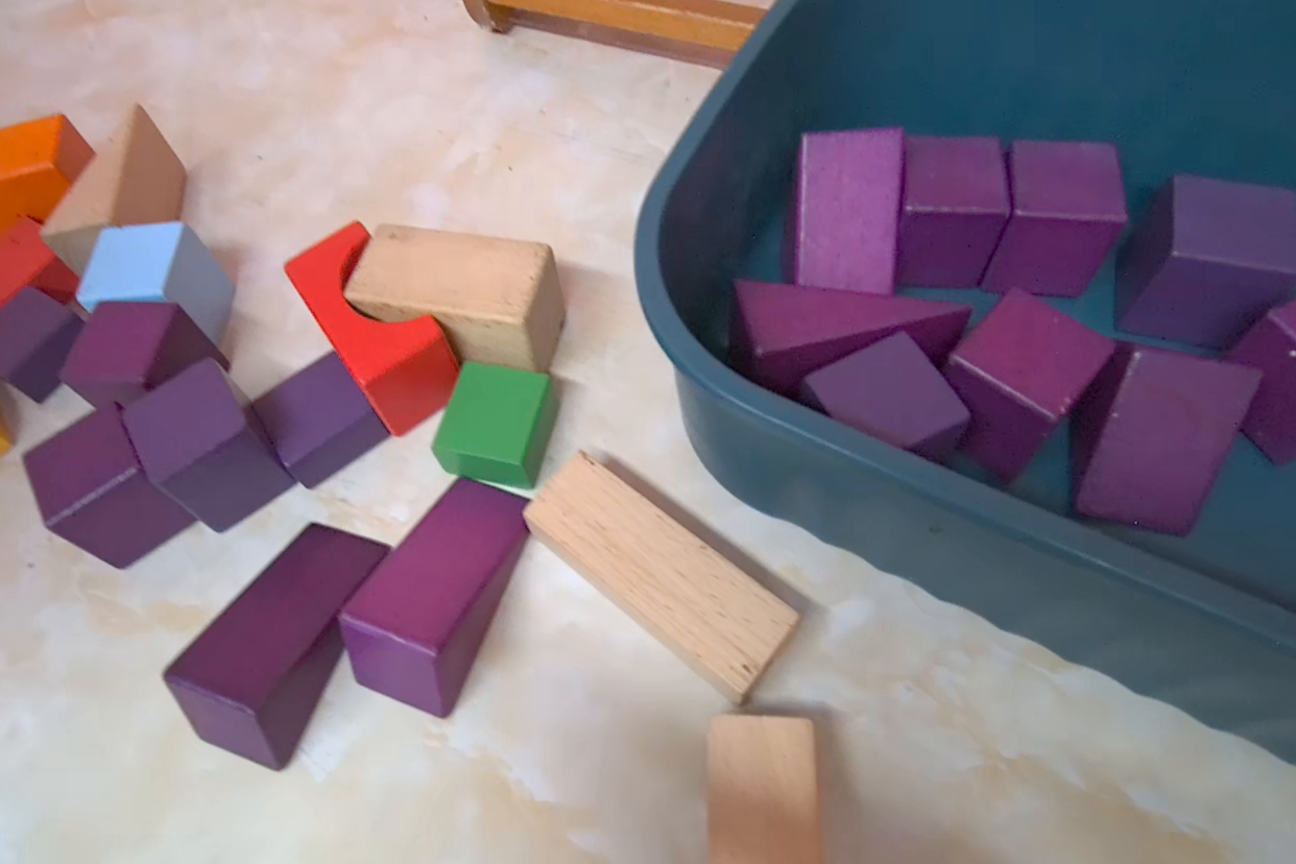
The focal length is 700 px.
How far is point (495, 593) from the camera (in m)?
0.195
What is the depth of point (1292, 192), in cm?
19.0
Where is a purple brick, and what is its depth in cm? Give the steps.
Pixel: (248, 677)
Opposite edges: (224, 610), (335, 662)
Apparent size = √((335 − 224)² + (662 − 610)²) = 123 px
True size ≈ 3.2 cm
Distance from the camera = focal length × true size ÷ apparent size = 700 × 3.2 ÷ 123 = 18.2 cm
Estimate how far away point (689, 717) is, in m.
0.182
